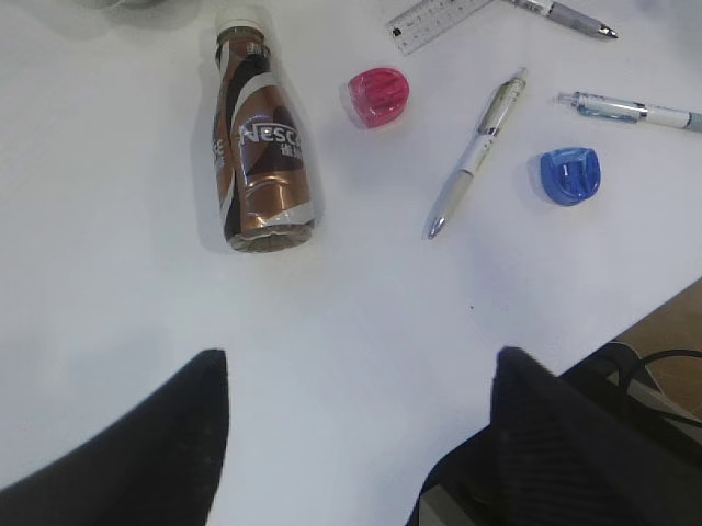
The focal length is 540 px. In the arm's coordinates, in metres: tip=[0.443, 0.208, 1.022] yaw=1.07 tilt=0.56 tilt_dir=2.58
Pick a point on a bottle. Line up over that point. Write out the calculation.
Bottle: at (267, 210)
Going straight down, the gripper lands at: (340, 362)
Gap right in the picture ≈ -0.047 m
Gap up in the picture ≈ 0.090 m
Picture right, in the arm's axes = (cos(yaw), sin(yaw)) = (cos(1.07), sin(1.07)) = (0.480, 0.877)
Picture up, in the arm's axes = (-sin(yaw), cos(yaw)) = (-0.877, 0.480)
Move = gap right × picture right + gap up × picture up = -0.047 × (0.480, 0.877) + 0.090 × (-0.877, 0.480) = (-0.101, 0.002) m
Target = tip + move = (0.443, 0.208) + (-0.101, 0.002) = (0.342, 0.210) m
Distance to move = √((-0.101)² + 0.002²) = 0.101 m
Lined up before the move (within 0.02 m)? 0.101 ≥ 0.02, so no
